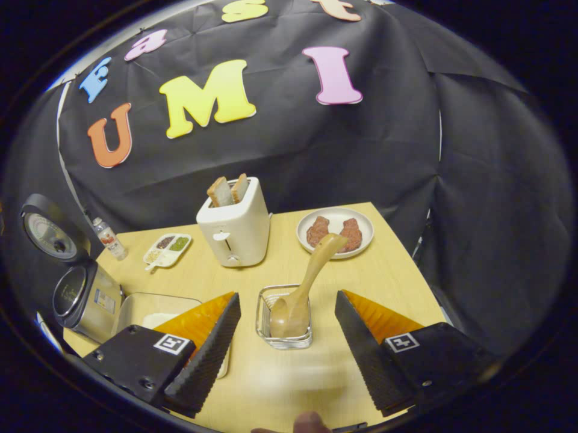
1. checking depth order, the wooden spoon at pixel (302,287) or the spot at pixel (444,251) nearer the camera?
The wooden spoon at pixel (302,287) is closest.
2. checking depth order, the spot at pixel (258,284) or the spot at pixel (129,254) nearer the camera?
The spot at pixel (258,284) is closest.
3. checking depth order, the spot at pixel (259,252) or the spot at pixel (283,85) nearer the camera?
The spot at pixel (259,252) is closest.
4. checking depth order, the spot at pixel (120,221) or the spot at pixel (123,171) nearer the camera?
The spot at pixel (123,171) is closest.
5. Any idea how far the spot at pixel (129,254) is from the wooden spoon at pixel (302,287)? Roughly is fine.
I'd say 70 centimetres.
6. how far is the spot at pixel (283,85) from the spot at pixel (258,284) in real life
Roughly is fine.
Roughly 71 centimetres.
